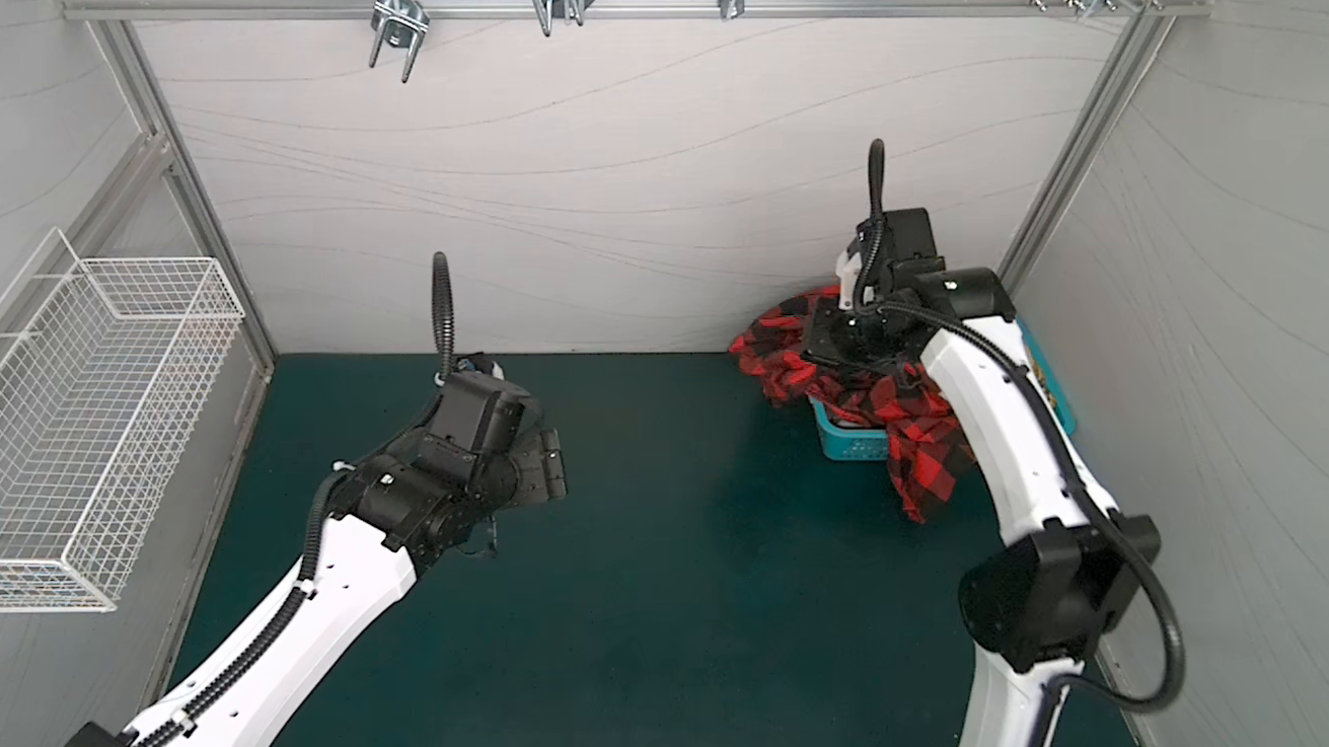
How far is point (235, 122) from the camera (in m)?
0.957
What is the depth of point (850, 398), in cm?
104.4
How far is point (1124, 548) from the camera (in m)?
0.508
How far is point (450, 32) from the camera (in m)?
0.869
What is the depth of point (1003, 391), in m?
0.571
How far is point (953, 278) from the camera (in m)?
0.619
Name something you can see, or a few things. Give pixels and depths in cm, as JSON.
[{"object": "white wire basket", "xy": [5, 476], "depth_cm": 67.4}]
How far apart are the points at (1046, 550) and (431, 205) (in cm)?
87.7
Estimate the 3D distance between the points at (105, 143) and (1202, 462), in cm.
129.8
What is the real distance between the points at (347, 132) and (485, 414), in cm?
59.1
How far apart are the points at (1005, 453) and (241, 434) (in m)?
1.087
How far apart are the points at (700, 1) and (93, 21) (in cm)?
68.6
